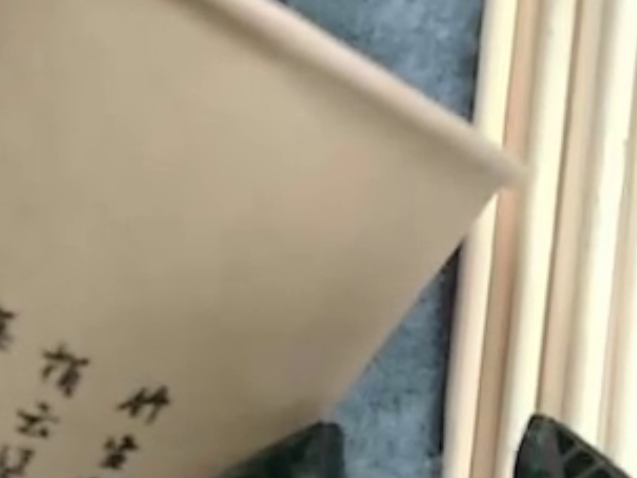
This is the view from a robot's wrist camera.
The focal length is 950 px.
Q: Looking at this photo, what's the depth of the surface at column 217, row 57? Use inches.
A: 3.5 in.
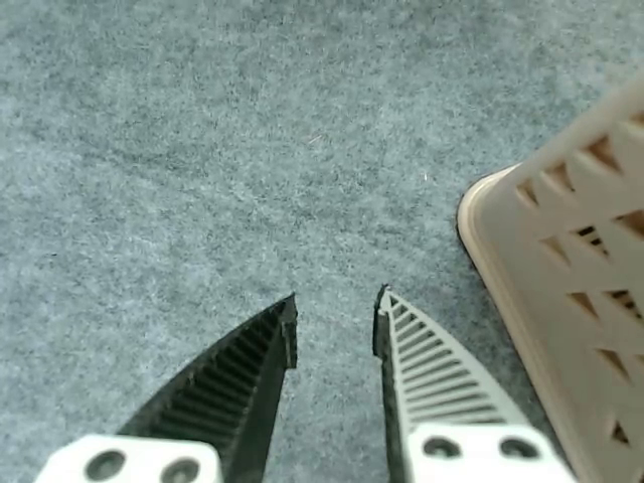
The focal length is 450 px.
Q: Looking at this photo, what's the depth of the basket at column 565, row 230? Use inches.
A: 4.3 in.
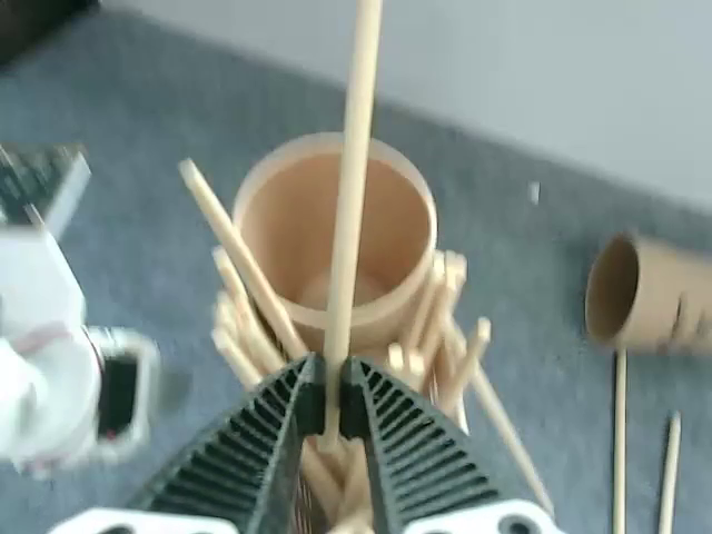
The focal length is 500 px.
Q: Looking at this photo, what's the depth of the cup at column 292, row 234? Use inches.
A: 9.0 in.
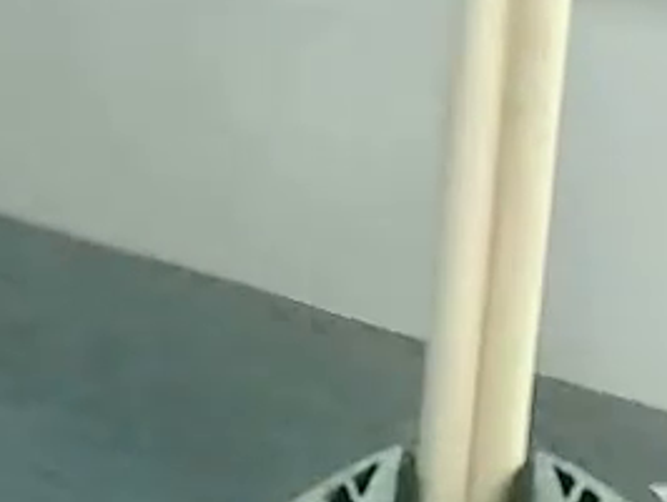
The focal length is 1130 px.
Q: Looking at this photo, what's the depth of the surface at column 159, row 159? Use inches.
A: 24.4 in.
